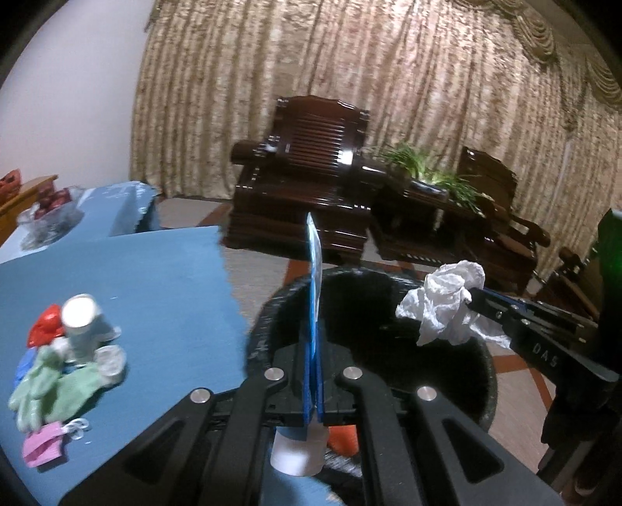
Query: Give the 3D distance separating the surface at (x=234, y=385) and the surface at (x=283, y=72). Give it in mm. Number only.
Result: 2064
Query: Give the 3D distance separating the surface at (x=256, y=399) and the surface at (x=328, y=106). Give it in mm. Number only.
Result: 1895
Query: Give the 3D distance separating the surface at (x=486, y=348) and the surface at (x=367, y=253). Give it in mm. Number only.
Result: 1346
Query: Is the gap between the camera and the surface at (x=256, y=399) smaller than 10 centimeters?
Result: yep
